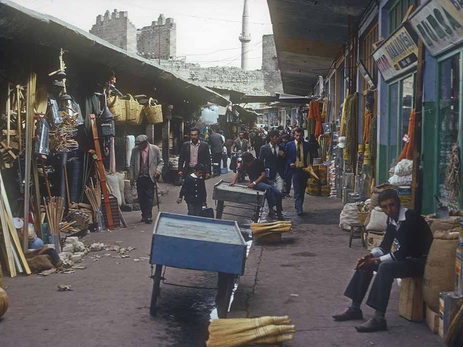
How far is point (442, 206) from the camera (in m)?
6.590
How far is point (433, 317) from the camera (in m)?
5.309
